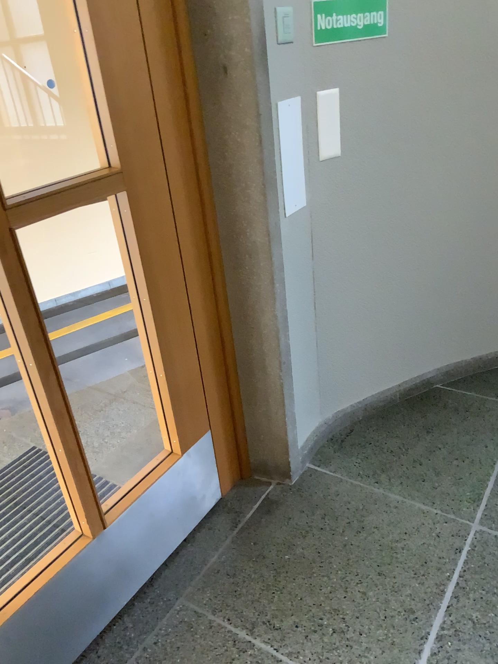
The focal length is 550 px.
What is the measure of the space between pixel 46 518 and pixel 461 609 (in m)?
1.43

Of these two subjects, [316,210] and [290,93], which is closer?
[290,93]

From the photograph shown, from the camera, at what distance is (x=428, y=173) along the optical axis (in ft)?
6.76

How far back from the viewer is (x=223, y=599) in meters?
1.64

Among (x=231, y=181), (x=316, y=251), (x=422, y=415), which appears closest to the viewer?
(x=231, y=181)

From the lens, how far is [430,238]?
2189 mm

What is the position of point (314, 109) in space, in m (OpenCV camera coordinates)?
(0.20, -0.67, 1.70)

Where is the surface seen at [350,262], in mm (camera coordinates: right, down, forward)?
(377, -232, 2031)

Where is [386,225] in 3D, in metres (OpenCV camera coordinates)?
(0.52, -0.37, 2.06)

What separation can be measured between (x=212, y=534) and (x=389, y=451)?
2.48 ft

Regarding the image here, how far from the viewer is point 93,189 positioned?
1.30 meters

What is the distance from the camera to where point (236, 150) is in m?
1.52

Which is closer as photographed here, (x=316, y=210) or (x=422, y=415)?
(x=316, y=210)

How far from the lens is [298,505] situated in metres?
1.94

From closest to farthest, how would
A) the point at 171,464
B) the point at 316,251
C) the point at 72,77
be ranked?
the point at 72,77, the point at 171,464, the point at 316,251

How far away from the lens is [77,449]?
1408 mm

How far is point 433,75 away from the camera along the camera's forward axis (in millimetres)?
1904

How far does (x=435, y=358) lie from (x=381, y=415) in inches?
15.4

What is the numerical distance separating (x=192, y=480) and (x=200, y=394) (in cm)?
30

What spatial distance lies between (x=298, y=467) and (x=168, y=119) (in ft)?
4.22

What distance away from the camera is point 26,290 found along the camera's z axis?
122 centimetres

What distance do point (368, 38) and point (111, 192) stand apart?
3.25ft

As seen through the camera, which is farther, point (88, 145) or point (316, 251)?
point (316, 251)
